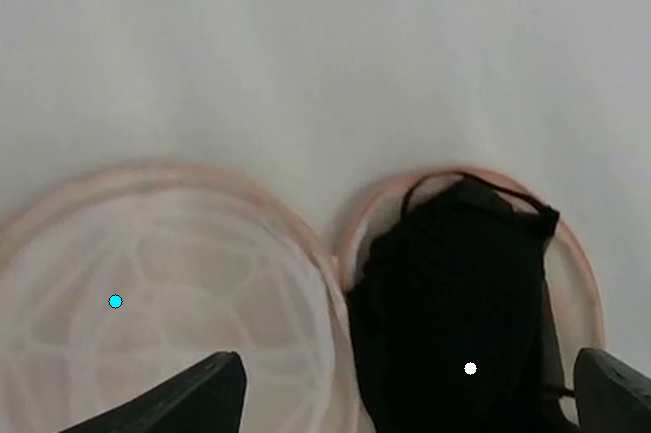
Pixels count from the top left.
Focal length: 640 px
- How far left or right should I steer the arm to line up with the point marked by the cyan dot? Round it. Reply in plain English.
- Approximately 13 cm left.
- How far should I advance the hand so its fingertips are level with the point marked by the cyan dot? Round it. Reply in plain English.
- About 9 cm.
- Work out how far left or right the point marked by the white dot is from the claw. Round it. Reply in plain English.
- 3 cm right, more or less.
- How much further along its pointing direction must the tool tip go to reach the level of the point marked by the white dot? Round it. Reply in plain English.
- 11 cm or so.
